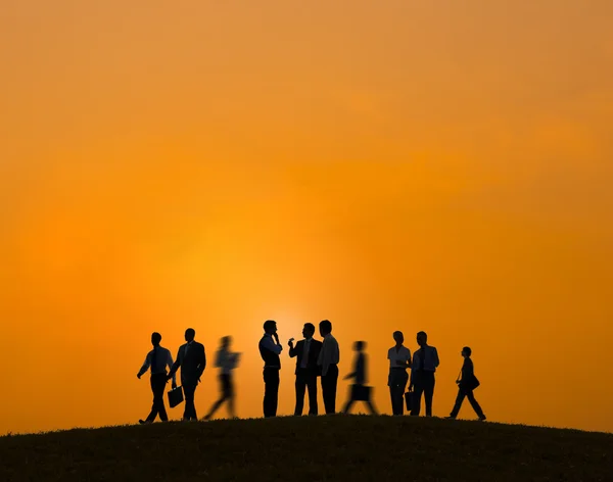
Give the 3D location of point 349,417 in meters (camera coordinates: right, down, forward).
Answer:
(1.19, 4.84, 30.45)

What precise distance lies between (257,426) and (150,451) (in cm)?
335

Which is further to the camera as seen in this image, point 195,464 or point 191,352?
point 191,352

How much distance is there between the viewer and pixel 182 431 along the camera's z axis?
28.7 meters

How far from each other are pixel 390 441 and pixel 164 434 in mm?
5767

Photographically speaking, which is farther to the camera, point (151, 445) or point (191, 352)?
point (191, 352)

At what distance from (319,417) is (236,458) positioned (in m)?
4.65

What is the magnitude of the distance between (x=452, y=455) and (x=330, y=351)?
648 centimetres

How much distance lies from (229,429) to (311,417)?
2.66m

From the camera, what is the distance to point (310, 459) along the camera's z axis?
26.0 m

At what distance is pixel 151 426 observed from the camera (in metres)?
29.3

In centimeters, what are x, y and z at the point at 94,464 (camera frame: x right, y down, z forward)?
(-496, 522, 2594)

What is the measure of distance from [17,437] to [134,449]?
13.5 ft

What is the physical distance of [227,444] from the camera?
27297 millimetres

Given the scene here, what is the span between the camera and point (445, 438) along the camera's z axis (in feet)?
93.6

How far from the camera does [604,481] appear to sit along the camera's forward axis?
2591cm

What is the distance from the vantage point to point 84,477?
25.0m

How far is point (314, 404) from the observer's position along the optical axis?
32844 mm

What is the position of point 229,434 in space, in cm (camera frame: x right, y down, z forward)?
(-196, 493, 2823)

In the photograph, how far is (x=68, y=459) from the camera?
26484mm

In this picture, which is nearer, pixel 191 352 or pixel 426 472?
pixel 426 472
